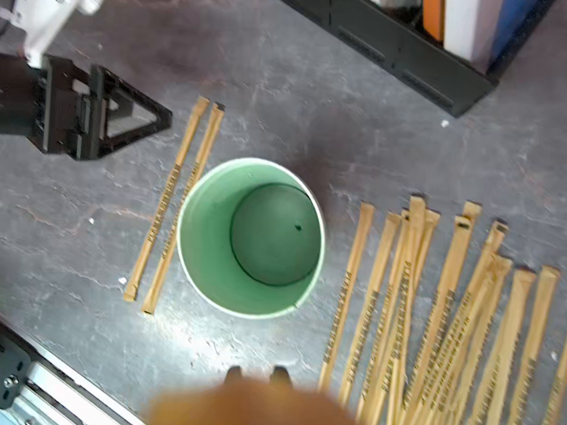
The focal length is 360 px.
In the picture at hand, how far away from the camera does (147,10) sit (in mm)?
439

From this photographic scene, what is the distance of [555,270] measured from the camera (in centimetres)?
37.6

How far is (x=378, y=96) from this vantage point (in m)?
0.403

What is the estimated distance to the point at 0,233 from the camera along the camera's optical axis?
44.8cm

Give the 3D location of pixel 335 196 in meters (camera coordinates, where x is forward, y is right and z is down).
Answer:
(0.404, 0.056, -0.018)

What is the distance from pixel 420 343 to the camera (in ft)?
1.277

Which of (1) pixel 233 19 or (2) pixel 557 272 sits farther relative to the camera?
(1) pixel 233 19

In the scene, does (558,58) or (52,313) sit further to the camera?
(52,313)

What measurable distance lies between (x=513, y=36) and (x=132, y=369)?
522 millimetres

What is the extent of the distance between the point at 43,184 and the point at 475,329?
522mm

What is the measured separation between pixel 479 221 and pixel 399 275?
96mm

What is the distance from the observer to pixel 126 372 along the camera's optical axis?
42.2 cm

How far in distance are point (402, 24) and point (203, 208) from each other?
22.7 centimetres

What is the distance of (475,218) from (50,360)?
1.662 feet

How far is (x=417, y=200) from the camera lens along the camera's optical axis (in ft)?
1.270

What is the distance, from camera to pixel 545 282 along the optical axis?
14.82 inches

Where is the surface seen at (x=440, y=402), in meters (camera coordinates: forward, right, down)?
(0.381, 0.153, 0.173)

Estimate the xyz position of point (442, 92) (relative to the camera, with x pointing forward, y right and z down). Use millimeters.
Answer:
(365, 157, -113)

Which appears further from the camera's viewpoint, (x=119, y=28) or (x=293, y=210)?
(x=119, y=28)

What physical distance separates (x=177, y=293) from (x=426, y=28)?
362 mm

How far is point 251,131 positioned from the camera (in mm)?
417

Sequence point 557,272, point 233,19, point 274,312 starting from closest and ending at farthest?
point 274,312 < point 557,272 < point 233,19

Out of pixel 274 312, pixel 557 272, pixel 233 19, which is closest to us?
pixel 274 312
